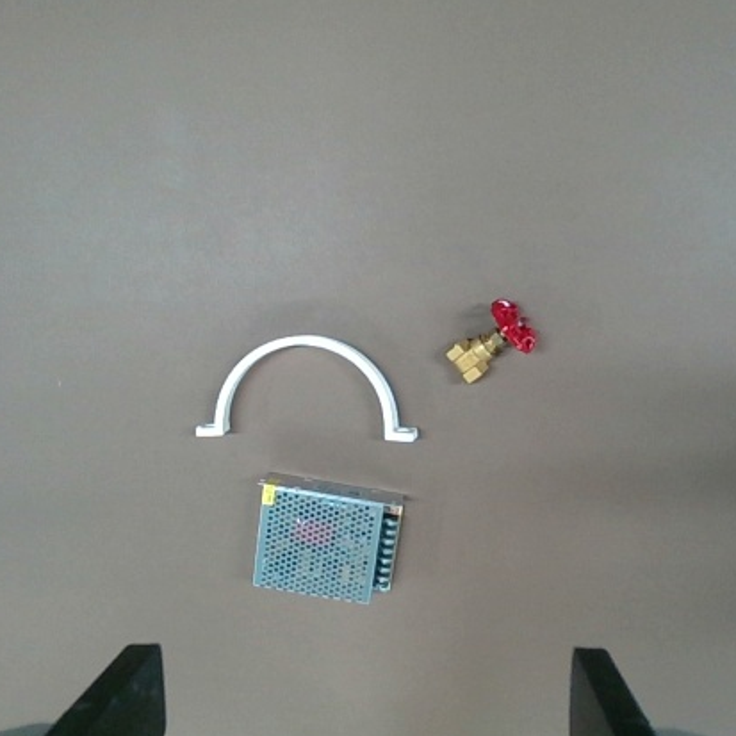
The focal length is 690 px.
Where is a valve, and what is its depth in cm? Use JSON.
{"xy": [473, 353], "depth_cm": 59.6}
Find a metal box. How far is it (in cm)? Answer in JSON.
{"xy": [327, 533], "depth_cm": 62.3}
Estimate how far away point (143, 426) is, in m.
0.650
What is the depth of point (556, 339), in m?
0.612
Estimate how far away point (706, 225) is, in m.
0.588
